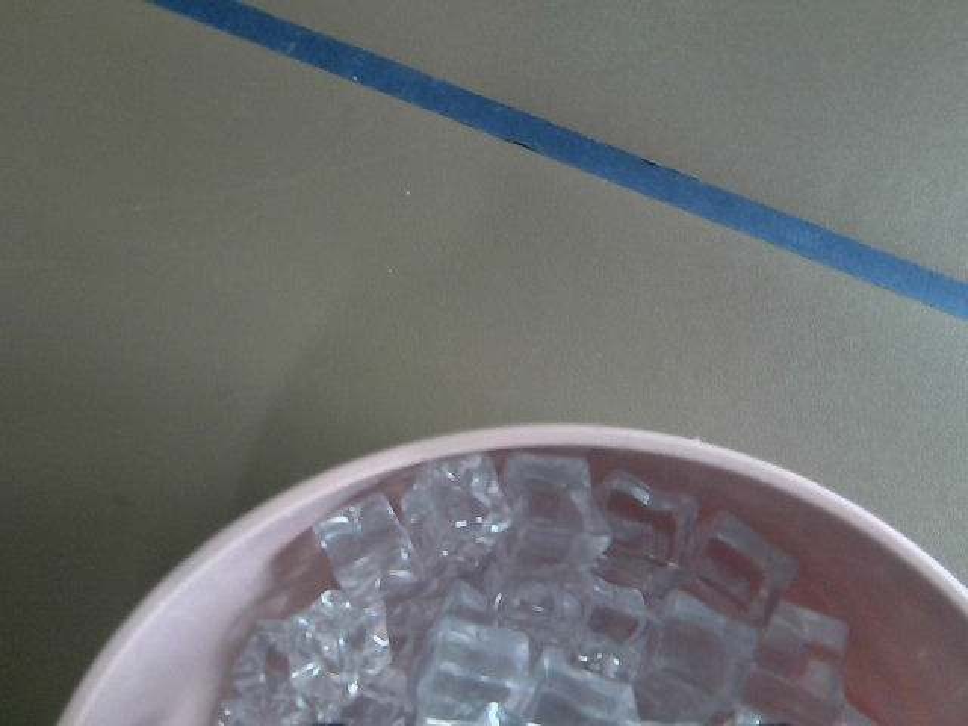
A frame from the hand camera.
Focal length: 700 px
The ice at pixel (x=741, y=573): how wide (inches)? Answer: 0.9in.
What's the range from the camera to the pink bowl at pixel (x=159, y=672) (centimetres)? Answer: 14.6cm.
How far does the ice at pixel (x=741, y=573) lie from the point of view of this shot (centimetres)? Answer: 17.0cm.
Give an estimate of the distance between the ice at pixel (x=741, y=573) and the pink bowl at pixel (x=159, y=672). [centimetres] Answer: 13.3cm.
